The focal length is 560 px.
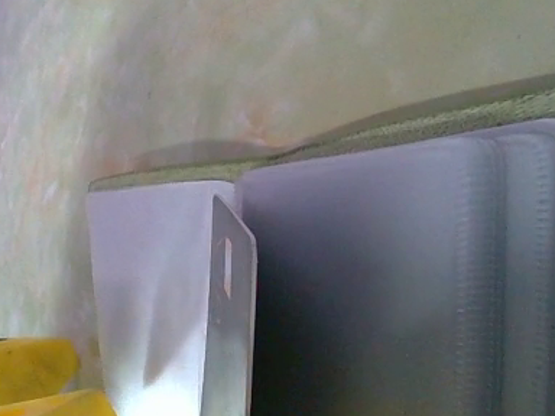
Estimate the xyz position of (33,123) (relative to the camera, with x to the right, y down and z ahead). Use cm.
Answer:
(-15.3, -5.3, 34.6)

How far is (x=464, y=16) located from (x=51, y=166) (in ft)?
0.856

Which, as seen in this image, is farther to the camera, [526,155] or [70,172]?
[70,172]

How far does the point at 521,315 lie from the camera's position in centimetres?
8.0

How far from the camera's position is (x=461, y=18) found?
3.85 inches

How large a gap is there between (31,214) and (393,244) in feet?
0.973

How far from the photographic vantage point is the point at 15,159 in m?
0.389

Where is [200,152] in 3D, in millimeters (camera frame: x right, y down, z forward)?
(-23, -16, 167)

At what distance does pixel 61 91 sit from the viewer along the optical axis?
299mm

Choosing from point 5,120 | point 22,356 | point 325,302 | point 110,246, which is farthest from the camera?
point 5,120

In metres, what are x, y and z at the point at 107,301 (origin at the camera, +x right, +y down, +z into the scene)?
(-0.055, 0.030, 0.176)

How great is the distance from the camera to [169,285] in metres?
0.151

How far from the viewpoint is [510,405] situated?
0.262 feet

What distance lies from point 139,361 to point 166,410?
0.018 m

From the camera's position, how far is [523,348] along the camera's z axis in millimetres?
79

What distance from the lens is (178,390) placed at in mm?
150

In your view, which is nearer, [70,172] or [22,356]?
[22,356]

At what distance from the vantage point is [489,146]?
0.282ft

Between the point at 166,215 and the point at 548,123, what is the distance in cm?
9.6

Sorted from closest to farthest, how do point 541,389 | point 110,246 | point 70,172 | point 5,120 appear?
point 541,389, point 110,246, point 70,172, point 5,120

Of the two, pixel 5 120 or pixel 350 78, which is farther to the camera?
pixel 5 120

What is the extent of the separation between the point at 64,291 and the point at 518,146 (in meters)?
0.236

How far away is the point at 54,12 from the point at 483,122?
30.3 cm
